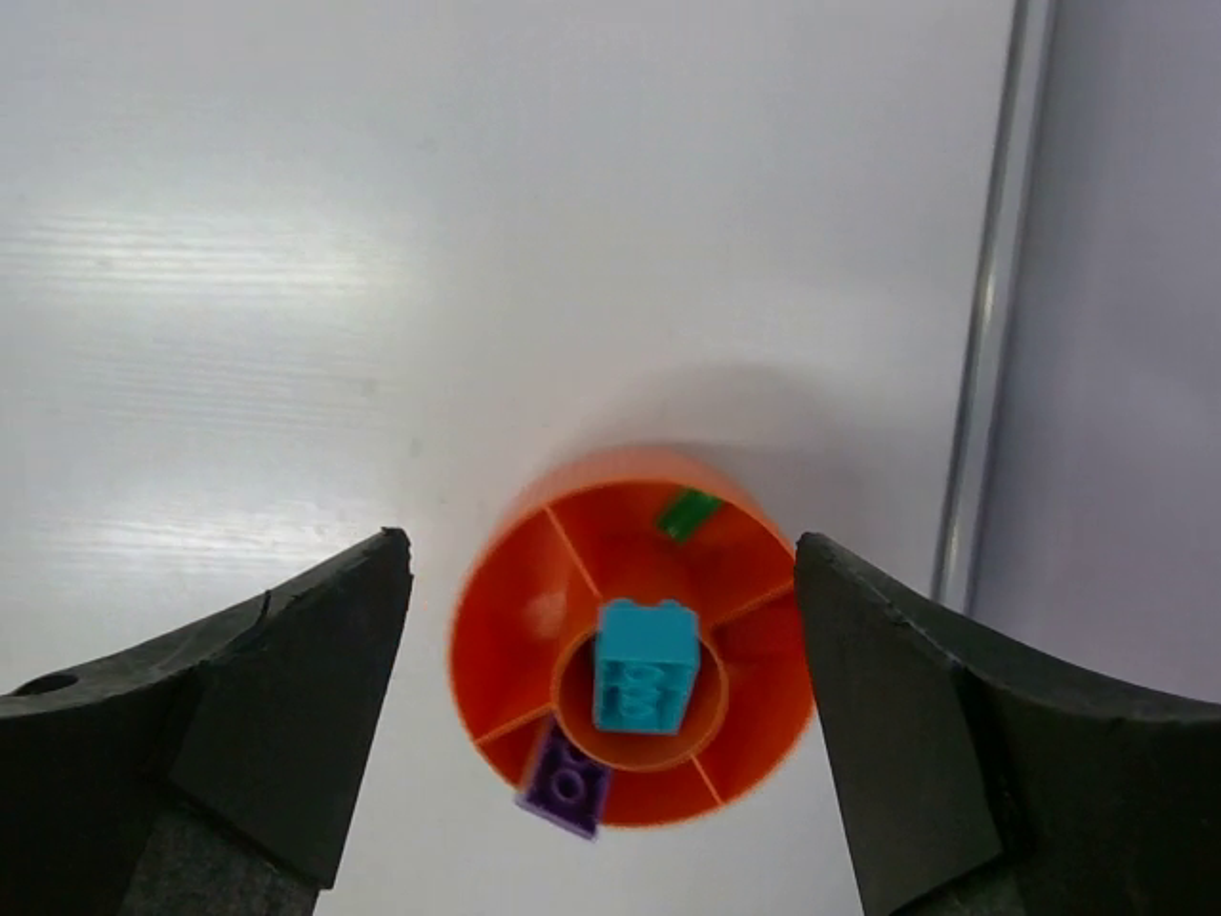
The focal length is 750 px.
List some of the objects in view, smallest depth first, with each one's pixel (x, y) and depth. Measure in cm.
- blue toy block: [647, 659], 23.8 cm
- purple toy block: [565, 787], 29.3 cm
- orange round divided container: [643, 525], 34.9 cm

